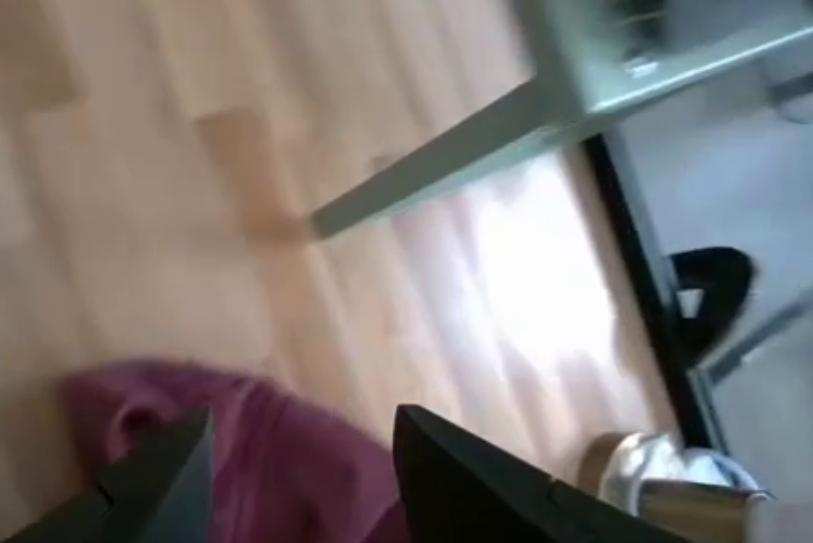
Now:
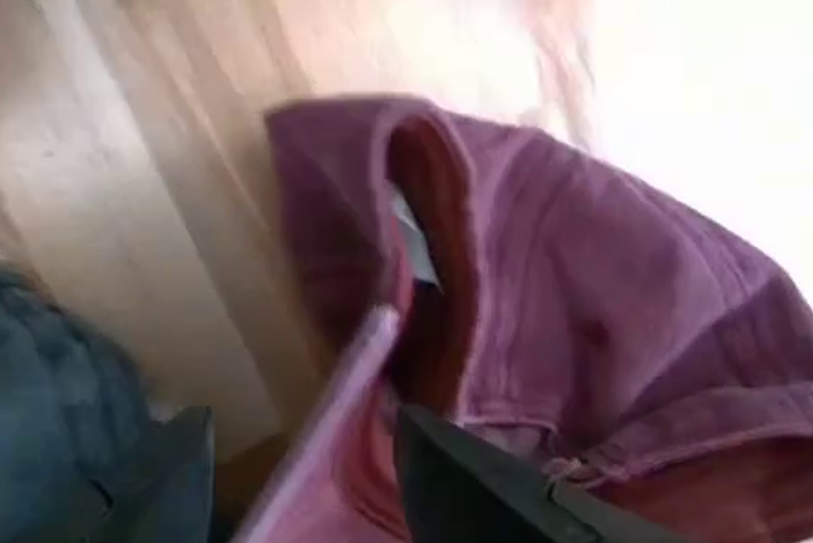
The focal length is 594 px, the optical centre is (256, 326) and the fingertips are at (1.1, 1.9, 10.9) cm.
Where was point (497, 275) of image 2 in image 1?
[240, 476]
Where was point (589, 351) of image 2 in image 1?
[306, 532]
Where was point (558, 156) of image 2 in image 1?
[273, 398]
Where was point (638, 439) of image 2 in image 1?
out of view
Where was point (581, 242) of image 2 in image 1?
[290, 457]
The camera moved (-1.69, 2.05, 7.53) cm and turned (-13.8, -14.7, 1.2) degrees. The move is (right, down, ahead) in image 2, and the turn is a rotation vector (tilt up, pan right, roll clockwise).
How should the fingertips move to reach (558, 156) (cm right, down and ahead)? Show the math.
Same point in image 1: (273, 398)
Lens distortion: small
With the camera's turn undone = (273, 398) rotated by (13.8, 14.7, -1.2) degrees = (431, 251)
Disparity in x = 431 - 558 = -127 px
Pixels from centre = 431 - 256 = 175 px
Depth = (focal length * move right - pixels from centre * move ahead) / disparity = (594 * (-1.69) - 175 * 7.53) / (-127) = (-1003.86 - 1317.75) / (-127) = -2321.61 / (-127) = 18.3 cm
Right of the camera = (x - centre x) * depth / focal length = (558 - 256) * 18.3 / 594 = 9.3 cm
Down from the camera = (y - centre y) * depth / focal length = (156 - 326) * 18.3 / 594 = -5.2 cm
Offset = (right, down, depth) - fingertips = (9.3, -5.2, 18.3) - (1.1, 1.9, 10.9) = (8.2, -7.1, 7.4) cm
Between the fingers? no
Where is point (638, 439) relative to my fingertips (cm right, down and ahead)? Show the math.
Same point in image 1: out of view, so can't triangulate
Depth ~ 17.7 cm
Right of the camera = (x - centre x) * depth / focal length = (638 - 256) * 17.7 / 594 = 11.4 cm
Down from the camera = (y - centre y) * depth / focal length = (439 - 326) * 17.7 / 594 = 3.4 cm
Offset = (right, down, depth) - fingertips = (11.4, 3.4, 17.7) - (1.1, 1.9, 10.9) = (10.3, 1.5, 6.8) cm
Between the fingers? no
